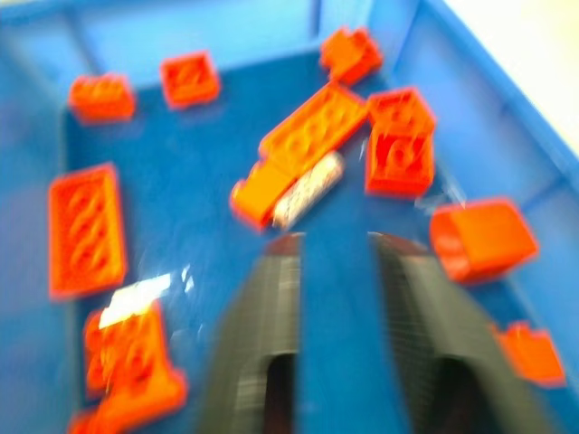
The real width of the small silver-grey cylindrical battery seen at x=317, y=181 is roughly 1.5 cm.
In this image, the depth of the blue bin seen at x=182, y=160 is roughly 20.4 cm.
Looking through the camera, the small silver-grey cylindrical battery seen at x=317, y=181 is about 18.8 cm away.
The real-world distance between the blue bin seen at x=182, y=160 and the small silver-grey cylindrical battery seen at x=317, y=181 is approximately 7.9 cm.
